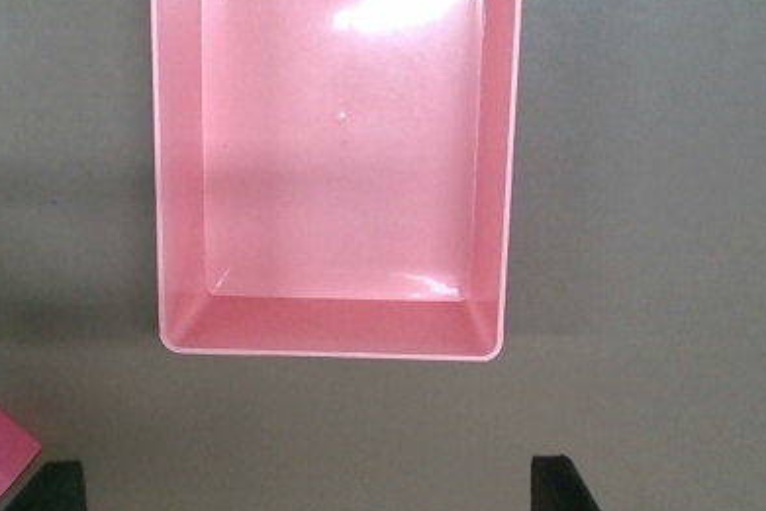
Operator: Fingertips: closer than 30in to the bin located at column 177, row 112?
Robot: Yes.
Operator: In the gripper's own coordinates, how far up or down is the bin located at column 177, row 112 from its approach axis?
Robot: Up: 2.9in.
